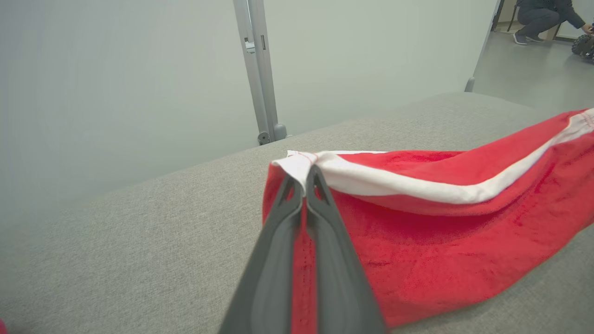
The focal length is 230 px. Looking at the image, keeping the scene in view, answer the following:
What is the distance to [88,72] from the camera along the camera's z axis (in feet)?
1.490

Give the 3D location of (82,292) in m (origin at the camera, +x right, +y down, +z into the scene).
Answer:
(-0.198, 0.124, 0.196)

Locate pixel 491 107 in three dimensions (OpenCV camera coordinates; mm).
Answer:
(420, -112, 470)

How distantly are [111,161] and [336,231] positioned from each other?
686 mm

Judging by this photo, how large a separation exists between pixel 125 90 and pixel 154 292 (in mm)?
487

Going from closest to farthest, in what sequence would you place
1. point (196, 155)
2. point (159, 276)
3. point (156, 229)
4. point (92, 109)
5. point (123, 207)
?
1. point (159, 276)
2. point (156, 229)
3. point (123, 207)
4. point (92, 109)
5. point (196, 155)

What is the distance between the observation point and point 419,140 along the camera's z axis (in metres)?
0.367

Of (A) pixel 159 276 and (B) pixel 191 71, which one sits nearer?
(A) pixel 159 276

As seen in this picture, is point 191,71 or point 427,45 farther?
point 427,45

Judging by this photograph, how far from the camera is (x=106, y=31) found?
1.427 ft

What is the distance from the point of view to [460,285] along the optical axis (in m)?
0.178

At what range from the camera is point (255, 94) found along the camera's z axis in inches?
25.05

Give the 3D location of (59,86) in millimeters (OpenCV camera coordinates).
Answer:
(-495, -154, 444)

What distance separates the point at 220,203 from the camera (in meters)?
0.277

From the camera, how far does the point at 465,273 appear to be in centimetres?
18.2

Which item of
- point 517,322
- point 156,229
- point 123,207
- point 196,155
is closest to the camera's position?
point 517,322

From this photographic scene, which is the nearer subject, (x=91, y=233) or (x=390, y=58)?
(x=91, y=233)

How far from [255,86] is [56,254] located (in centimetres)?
52.2

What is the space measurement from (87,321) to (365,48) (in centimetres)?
82.2

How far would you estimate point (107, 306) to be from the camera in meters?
0.186

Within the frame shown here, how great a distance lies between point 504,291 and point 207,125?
2.105 ft

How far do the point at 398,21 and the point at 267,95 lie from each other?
0.485 metres

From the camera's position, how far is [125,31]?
448 millimetres
